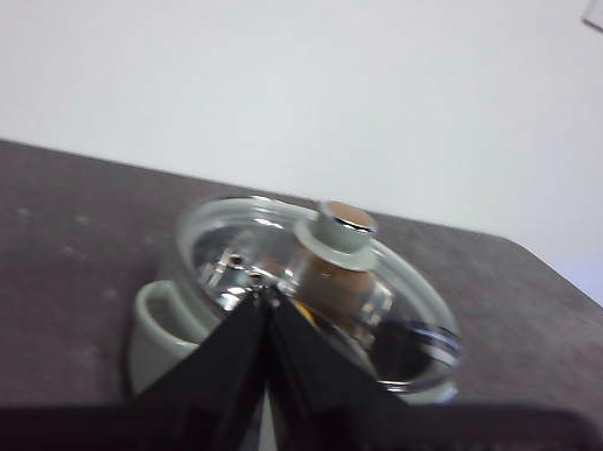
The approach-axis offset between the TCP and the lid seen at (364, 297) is 0.284 metres.
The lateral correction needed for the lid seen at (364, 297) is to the right.
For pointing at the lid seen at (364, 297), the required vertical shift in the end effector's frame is down.
